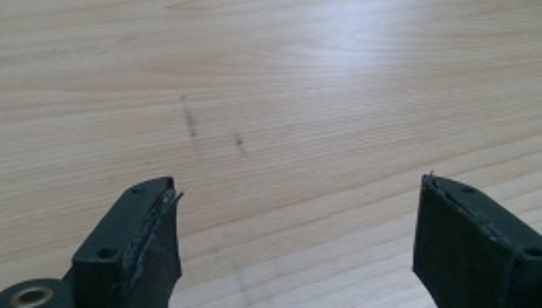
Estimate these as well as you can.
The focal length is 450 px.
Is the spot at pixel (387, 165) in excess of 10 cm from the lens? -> Yes
